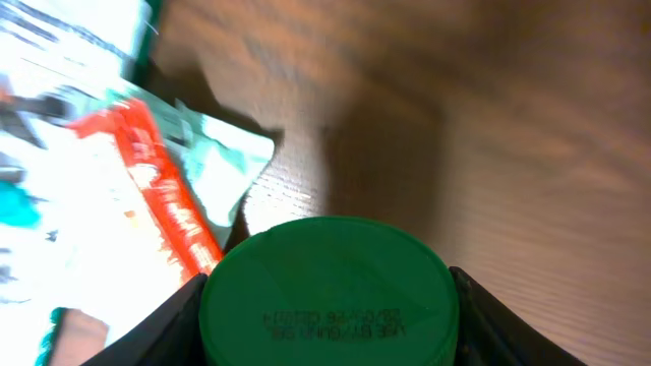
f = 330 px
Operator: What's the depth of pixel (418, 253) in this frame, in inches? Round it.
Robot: 4 in
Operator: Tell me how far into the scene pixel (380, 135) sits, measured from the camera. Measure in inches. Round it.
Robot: 6 in
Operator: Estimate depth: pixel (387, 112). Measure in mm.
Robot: 160 mm
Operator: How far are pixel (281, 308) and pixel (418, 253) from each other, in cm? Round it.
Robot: 4 cm
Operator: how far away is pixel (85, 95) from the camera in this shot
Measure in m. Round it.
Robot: 0.15 m
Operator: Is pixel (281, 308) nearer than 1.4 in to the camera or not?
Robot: nope
